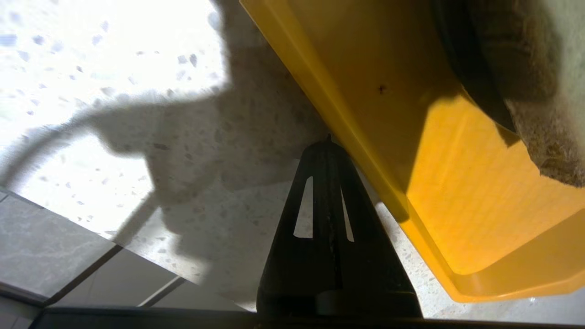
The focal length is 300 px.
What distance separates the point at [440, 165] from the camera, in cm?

15.2 centimetres

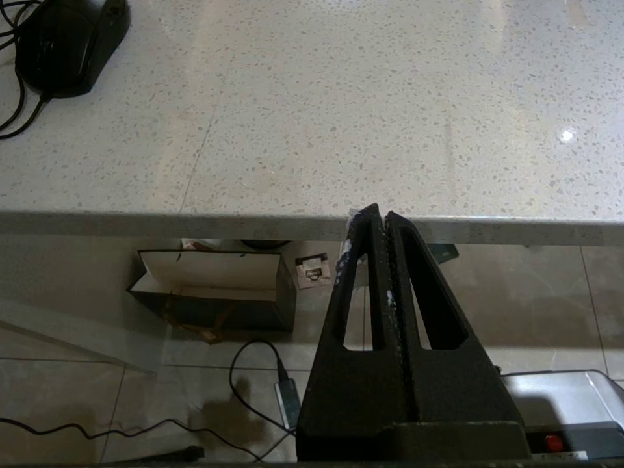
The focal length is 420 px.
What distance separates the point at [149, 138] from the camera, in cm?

34.6 centimetres

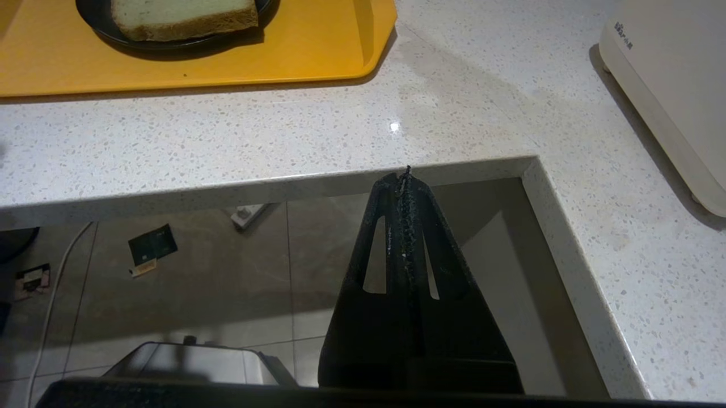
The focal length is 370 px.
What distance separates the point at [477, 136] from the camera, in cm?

33.6 centimetres

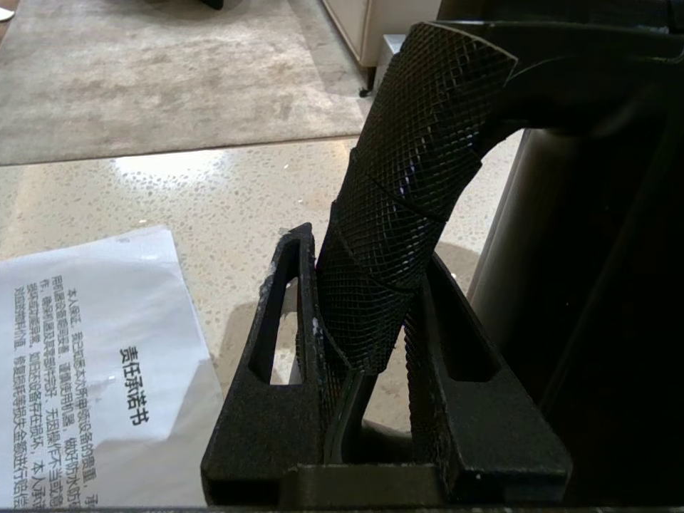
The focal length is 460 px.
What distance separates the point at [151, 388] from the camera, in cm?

23.6 centimetres

